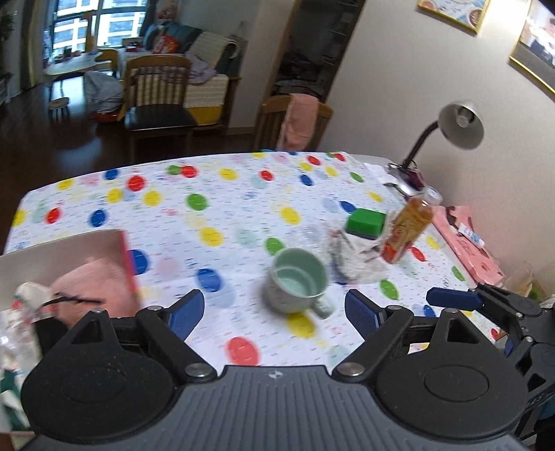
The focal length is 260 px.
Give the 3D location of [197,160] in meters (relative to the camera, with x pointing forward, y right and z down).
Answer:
(0.592, -0.185, -0.171)

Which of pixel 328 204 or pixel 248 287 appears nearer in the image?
pixel 248 287

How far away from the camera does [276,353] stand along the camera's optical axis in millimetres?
338

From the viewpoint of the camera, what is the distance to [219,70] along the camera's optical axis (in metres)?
1.691

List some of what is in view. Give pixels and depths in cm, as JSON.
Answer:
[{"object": "pink soft cloth", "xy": [94, 281], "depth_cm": 23.9}, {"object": "tabletop", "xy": [243, 208], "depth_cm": 52.1}]

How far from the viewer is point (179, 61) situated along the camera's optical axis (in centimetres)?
132.4

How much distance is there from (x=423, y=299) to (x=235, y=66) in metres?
2.019

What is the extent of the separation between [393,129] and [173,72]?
1.380 metres

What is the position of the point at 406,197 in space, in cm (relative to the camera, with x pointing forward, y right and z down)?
(76.9, 42.9, -11.3)

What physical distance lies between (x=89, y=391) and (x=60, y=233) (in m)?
0.458

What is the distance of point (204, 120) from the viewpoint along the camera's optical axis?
1809 millimetres

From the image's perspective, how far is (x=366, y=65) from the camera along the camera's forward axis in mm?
964

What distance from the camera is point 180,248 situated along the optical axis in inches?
16.20

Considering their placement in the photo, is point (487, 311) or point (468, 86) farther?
point (468, 86)

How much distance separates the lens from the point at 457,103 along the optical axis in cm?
48.5

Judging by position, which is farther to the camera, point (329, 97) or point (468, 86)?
point (329, 97)

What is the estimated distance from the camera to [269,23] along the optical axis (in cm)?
154.8

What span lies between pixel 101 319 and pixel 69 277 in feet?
0.784
